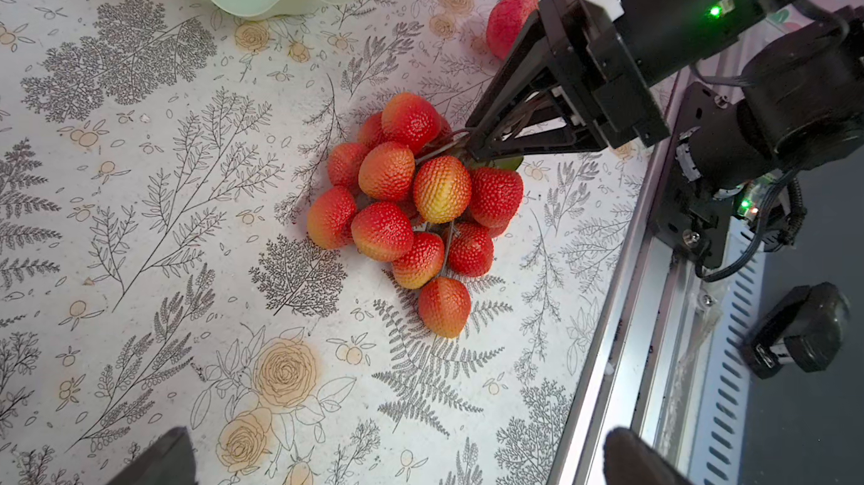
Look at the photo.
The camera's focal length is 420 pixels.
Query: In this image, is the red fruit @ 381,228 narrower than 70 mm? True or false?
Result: true
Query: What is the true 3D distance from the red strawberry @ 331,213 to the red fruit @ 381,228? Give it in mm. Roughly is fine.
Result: 42 mm
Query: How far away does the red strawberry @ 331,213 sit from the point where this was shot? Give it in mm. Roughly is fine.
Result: 280 mm
